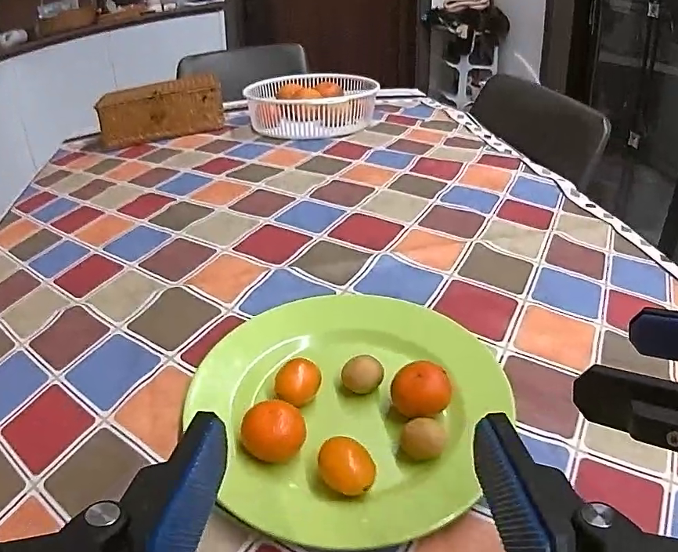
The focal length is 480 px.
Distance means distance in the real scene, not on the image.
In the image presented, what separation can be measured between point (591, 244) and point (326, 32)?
2086 mm

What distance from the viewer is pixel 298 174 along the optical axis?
68.1 cm

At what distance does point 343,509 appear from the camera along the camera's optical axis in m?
0.244

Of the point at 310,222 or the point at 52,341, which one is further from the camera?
the point at 310,222

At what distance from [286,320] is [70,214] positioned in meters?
0.436

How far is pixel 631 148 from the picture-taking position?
4.964 ft

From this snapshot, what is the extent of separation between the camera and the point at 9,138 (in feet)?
4.734

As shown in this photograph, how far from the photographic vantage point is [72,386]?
0.341 metres

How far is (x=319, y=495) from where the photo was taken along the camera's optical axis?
25.6cm

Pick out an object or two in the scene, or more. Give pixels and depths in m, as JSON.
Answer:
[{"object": "round lime-green plastic plate", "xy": [438, 510], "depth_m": 0.236}]

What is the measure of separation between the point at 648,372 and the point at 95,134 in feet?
3.654

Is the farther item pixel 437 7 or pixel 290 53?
pixel 437 7

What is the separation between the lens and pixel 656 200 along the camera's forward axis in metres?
1.422

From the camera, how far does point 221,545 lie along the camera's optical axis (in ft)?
0.777

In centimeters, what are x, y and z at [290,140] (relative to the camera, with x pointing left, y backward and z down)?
(8.6, -81.5, -23.6)

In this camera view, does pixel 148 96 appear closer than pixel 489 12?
Yes

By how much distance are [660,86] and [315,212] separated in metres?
1.443

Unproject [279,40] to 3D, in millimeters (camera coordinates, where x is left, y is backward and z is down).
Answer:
(298, -2165, -1161)
